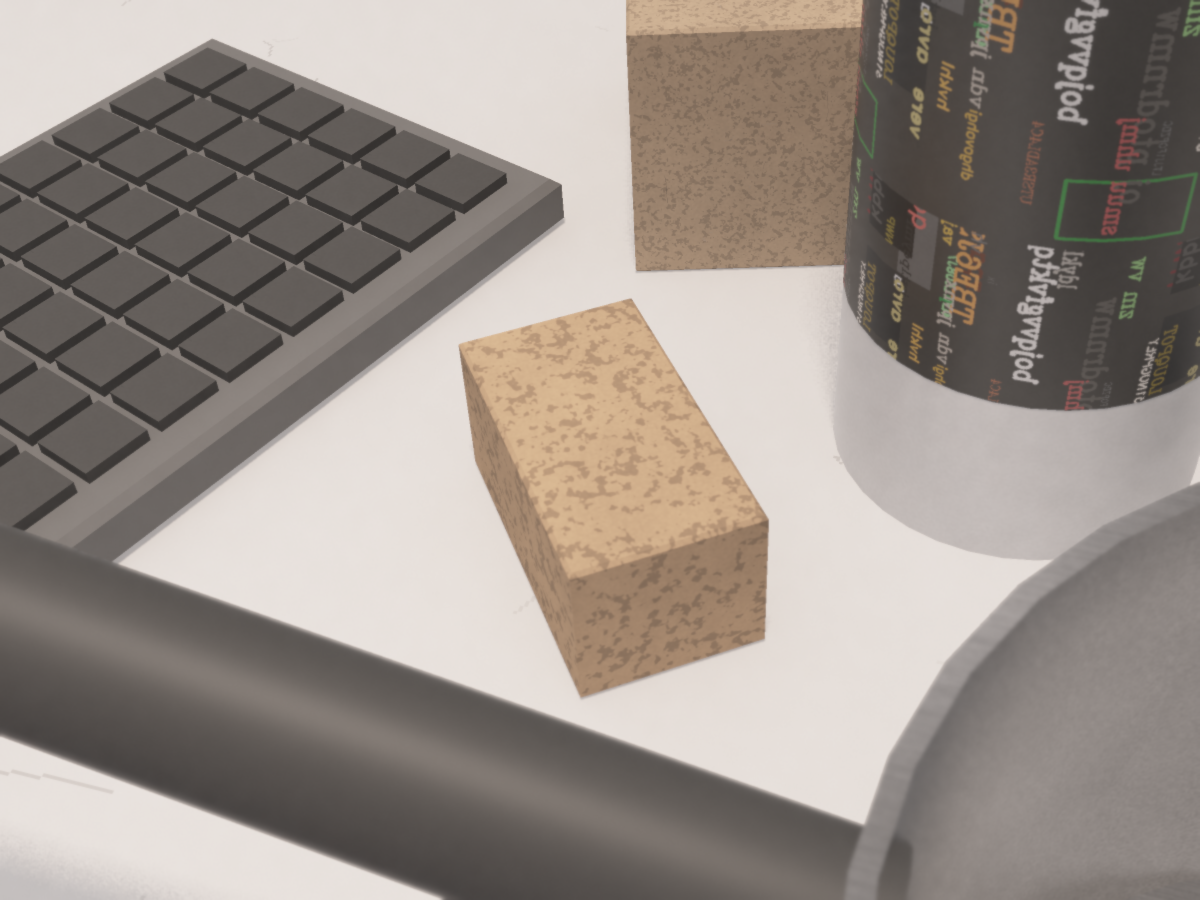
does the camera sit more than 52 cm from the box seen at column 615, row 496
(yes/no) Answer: No.
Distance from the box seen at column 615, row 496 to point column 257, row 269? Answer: 12.7 cm.
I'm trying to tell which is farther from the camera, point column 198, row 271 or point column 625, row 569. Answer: Point column 198, row 271.
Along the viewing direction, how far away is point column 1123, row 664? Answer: 20.7 cm.
